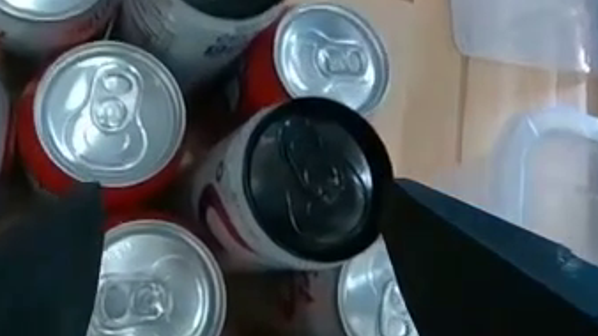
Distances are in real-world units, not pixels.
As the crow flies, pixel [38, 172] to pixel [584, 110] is 43.1 cm.
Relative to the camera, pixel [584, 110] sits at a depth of 48.6 cm.
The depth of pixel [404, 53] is 42.1 cm.
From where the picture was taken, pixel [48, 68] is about 19.5 cm away.
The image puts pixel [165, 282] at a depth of 20.1 cm.
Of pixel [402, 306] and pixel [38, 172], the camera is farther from pixel [402, 306].
